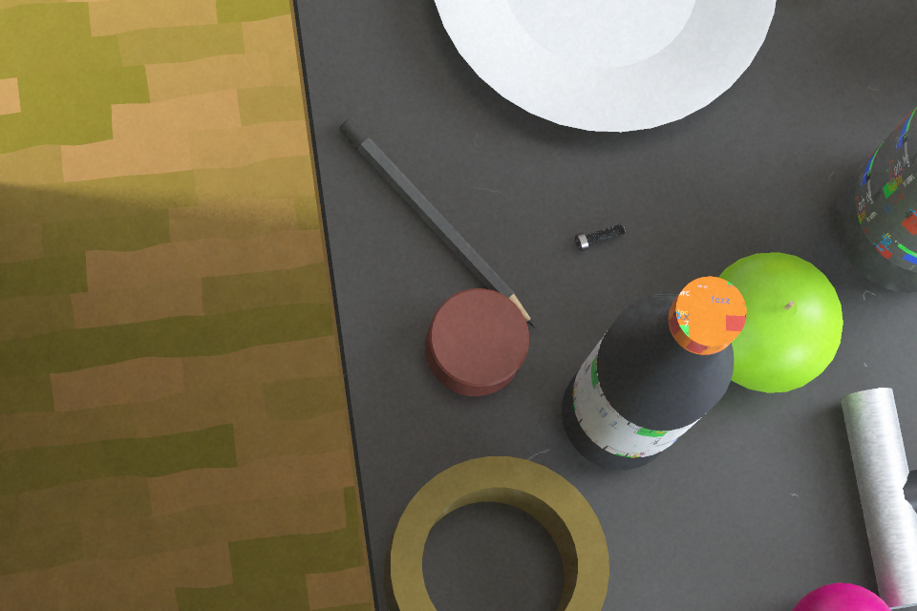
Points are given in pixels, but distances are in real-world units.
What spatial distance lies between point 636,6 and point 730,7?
5.0 cm

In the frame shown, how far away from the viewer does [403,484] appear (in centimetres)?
115.6

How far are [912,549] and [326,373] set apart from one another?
0.888 meters

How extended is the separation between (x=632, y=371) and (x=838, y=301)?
176mm

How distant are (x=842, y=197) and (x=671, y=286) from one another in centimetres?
10.4

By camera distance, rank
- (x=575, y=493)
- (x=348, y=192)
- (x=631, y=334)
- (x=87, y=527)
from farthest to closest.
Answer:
(x=87, y=527)
(x=348, y=192)
(x=575, y=493)
(x=631, y=334)

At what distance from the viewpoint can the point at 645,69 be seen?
1213 mm

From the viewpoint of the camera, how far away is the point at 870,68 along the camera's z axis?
4.045 feet

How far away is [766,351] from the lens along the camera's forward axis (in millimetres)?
1129

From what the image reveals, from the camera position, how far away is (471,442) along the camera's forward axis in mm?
1164

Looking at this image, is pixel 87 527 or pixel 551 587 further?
pixel 87 527

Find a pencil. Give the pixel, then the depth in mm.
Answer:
(428, 213), 1181 mm

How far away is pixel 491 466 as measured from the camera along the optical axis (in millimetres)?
1114

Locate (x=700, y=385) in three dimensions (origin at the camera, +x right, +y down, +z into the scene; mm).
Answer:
(107, 35, 1012)

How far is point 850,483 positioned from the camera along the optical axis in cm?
117.9

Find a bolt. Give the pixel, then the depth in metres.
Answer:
(598, 236), 1.189 metres

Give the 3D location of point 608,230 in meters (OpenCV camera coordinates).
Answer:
(0.078, -0.039, 1.190)

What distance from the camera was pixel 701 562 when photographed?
3.812 ft

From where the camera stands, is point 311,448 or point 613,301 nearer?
point 613,301
